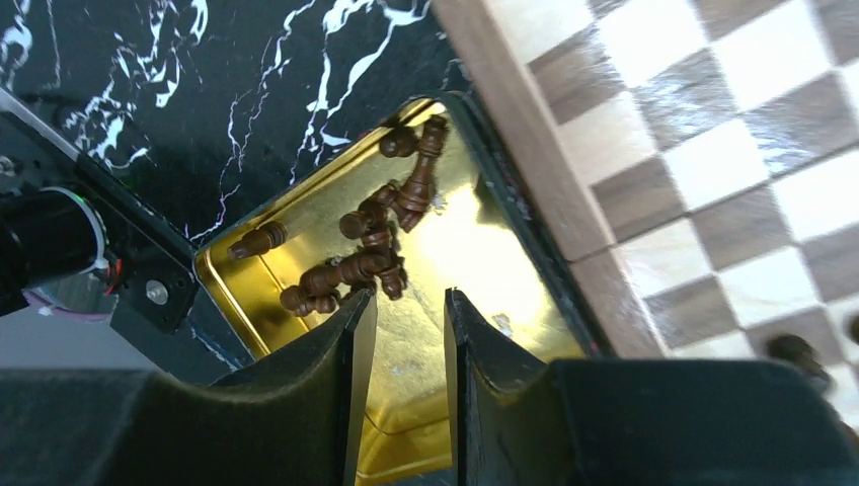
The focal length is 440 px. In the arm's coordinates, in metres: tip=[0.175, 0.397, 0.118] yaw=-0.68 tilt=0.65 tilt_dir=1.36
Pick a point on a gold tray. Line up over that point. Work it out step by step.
Gold tray: pixel (463, 252)
Where the gripper would land: (472, 229)
Gap right in the picture ≈ -0.005 m
Gap up in the picture ≈ -0.014 m
Picture right, in the arm's axes = (cos(yaw), sin(yaw)) = (cos(-0.68), sin(-0.68)) = (0.778, -0.629)
Picture up, in the arm's axes = (-sin(yaw), cos(yaw)) = (0.629, 0.778)
Move = gap right · picture right + gap up · picture up = -0.005 · (0.778, -0.629) + (-0.014) · (0.629, 0.778) = (-0.013, -0.008) m
New position = tip + move = (0.175, 0.397) + (-0.013, -0.008) = (0.162, 0.389) m
Distance to move = √((-0.013)² + (-0.008)²) = 0.015 m
Lined up already (within 0.02 m)? 0.015 < 0.02, so yes
